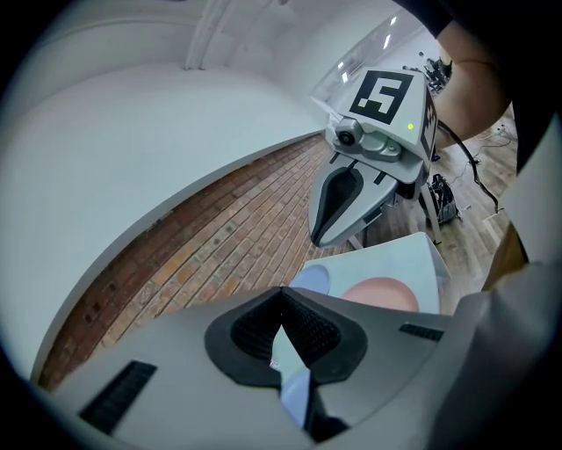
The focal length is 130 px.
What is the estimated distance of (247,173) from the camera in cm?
87.5

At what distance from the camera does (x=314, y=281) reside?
612 mm

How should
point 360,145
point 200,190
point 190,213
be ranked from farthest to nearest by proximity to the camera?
point 200,190 > point 190,213 > point 360,145

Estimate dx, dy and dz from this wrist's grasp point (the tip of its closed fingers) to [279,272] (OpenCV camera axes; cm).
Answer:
(-2.0, 23.9, 61.7)

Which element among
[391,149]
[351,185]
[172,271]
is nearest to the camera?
[391,149]

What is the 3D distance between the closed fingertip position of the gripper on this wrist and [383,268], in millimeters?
461

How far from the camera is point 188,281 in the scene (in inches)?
18.16

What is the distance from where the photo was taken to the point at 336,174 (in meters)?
0.14

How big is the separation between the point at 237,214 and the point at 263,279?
38.1cm

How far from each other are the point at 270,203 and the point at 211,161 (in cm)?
44.8

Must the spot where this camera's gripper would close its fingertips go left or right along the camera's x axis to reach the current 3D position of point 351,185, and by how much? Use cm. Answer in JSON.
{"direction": "right", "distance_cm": 7.4}

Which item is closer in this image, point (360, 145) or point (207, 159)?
point (360, 145)

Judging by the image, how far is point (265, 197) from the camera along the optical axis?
88.8 centimetres

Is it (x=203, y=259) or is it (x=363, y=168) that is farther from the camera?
(x=203, y=259)

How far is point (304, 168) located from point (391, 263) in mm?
1237

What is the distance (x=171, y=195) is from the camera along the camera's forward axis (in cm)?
42.3

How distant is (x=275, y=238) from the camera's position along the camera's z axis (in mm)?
804

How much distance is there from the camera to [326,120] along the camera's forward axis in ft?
7.57

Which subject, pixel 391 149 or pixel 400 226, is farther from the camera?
pixel 400 226

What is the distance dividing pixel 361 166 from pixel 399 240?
48.0 centimetres

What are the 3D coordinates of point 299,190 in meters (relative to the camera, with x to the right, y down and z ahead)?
(0.151, -0.271, 1.146)

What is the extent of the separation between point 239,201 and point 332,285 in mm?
655

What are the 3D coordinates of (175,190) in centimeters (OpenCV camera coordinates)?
(-42.4, -12.2, 43.7)

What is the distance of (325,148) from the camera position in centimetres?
213.9

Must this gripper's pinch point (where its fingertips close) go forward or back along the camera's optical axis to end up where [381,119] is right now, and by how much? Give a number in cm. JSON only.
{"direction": "back", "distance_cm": 2.7}

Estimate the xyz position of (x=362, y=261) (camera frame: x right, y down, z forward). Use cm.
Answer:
(33.2, 16.8, 48.7)

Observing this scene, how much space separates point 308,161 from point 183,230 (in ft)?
4.82
